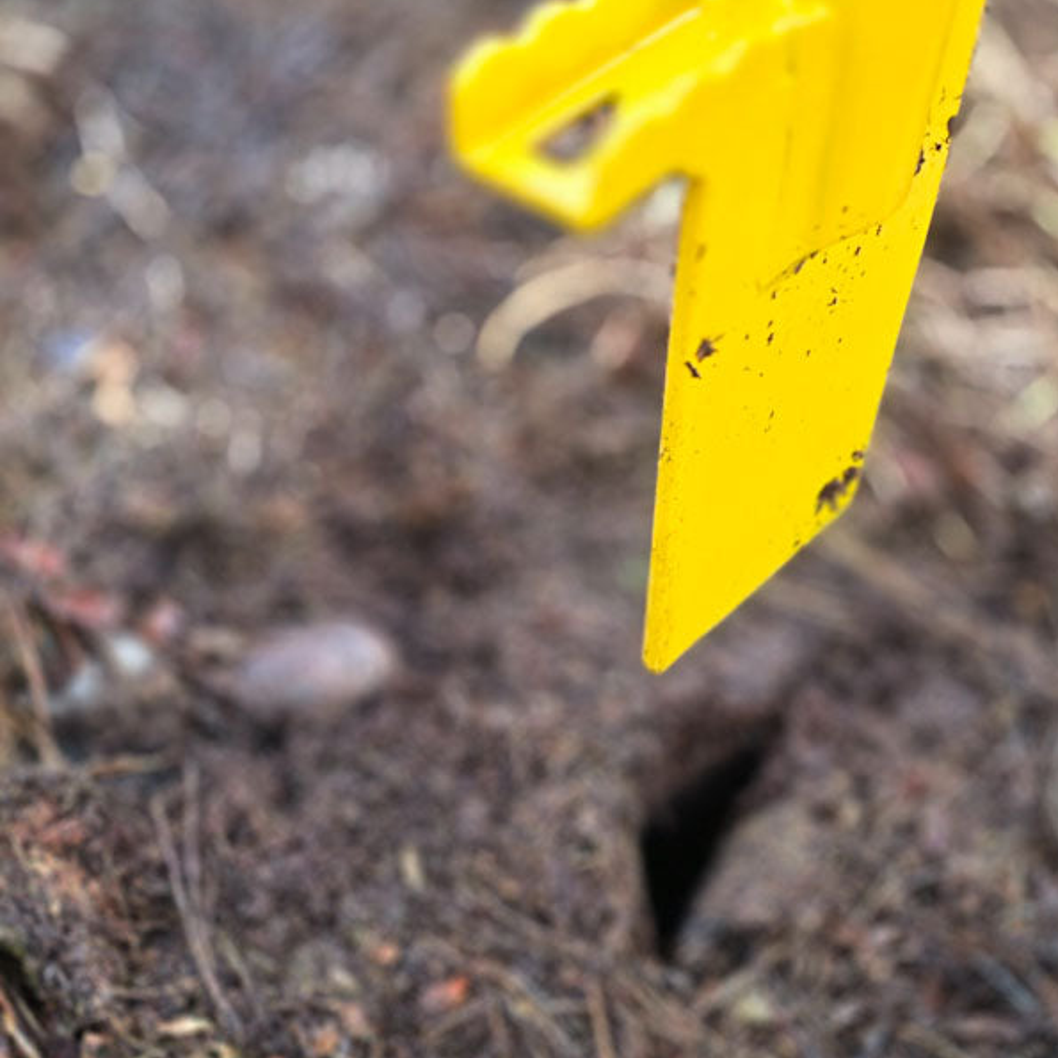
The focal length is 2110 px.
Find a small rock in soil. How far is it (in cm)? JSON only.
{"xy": [312, 669], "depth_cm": 57.7}
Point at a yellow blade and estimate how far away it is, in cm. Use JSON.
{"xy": [767, 399], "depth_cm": 44.1}
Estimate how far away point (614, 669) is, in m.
0.60
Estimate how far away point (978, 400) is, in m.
0.70
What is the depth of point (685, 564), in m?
0.45
